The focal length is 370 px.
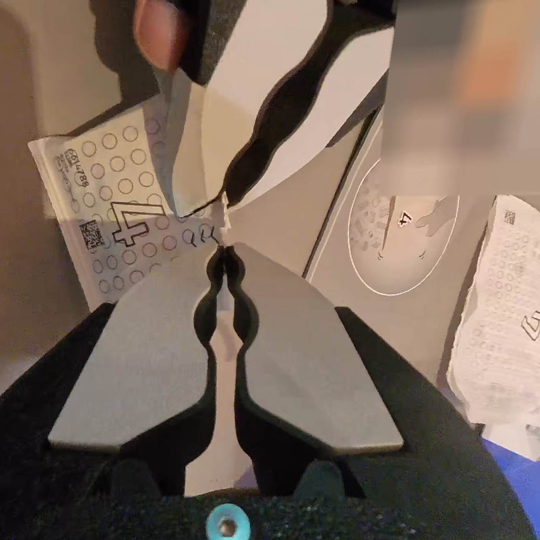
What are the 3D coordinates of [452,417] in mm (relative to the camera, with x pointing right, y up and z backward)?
(33, -28, -74)

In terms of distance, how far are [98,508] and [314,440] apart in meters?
0.036

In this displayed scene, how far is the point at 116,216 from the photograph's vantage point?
6.24 inches

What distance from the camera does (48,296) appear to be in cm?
15.7

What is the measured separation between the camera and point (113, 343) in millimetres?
80

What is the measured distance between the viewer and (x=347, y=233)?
0.249 metres

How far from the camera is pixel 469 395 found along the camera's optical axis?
1.110 ft

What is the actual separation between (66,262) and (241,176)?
0.296 feet

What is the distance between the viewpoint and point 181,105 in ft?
0.357

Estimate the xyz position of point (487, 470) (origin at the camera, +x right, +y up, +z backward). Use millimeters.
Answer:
(35, -33, -66)

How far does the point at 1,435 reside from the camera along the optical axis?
0.059 metres

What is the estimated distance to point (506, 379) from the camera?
0.357 metres

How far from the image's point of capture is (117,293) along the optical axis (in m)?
0.166

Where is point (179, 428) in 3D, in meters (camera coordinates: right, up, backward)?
(-0.017, -0.029, -0.066)
